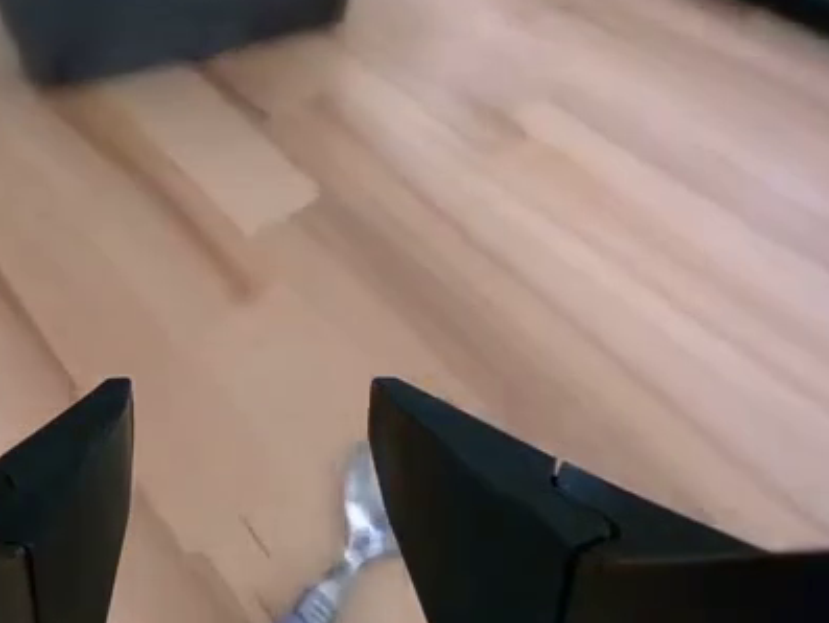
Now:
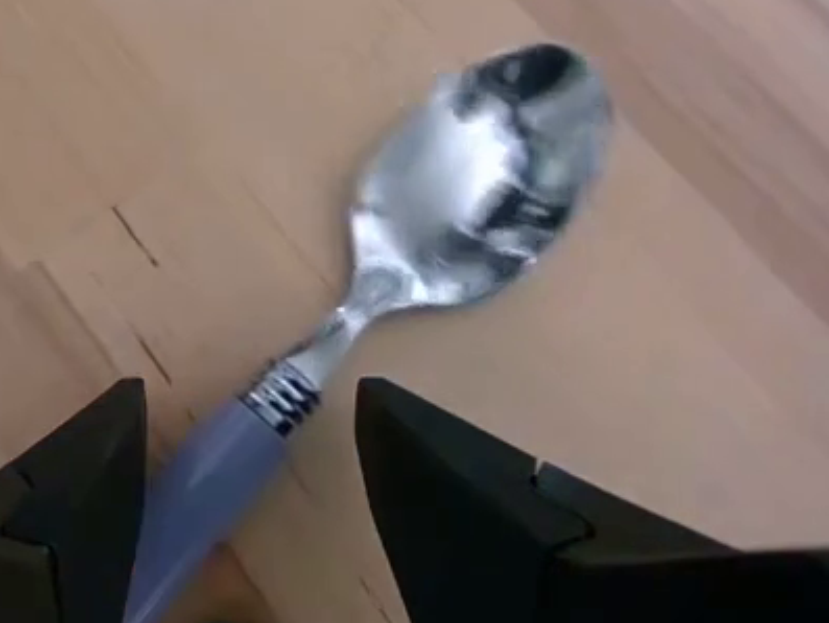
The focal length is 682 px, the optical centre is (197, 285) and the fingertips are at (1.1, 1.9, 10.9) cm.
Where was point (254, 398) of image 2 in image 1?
[302, 612]
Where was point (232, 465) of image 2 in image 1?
out of view
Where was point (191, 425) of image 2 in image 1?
out of view
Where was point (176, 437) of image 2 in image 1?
out of view
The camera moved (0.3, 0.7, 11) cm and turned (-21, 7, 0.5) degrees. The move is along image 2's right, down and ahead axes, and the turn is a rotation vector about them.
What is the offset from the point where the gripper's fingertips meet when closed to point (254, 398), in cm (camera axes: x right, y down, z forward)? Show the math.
Same point in image 1: (302, 612)
Lens distortion: too large to triangulate
Depth ≈ 11.2 cm
Right of the camera = (x − centre x) × depth / focal length = (254 − 197) × 11.2 / 682 = 0.9 cm
Down from the camera = (y − centre y) × depth / focal length = (398 − 285) × 11.2 / 682 = 1.9 cm
Offset = (right, down, depth) − fingertips = (0.9, 1.9, 11.2) − (1.1, 1.9, 10.9) = (-0.2, 0.0, 0.3) cm
Between the fingers? yes
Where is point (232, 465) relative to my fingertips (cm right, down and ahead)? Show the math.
Same point in image 1: out of view, so can't triangulate
Depth ≈ 10.8 cm
Right of the camera = (x − centre x) × depth / focal length = (232 − 197) × 10.8 / 682 = 0.6 cm
Down from the camera = (y − centre y) × depth / focal length = (465 − 285) × 10.8 / 682 = 2.9 cm
Offset = (right, down, depth) − fingertips = (0.6, 2.9, 10.8) − (1.1, 1.9, 10.9) = (-0.5, 1.0, -0.1) cm
Between the fingers? yes
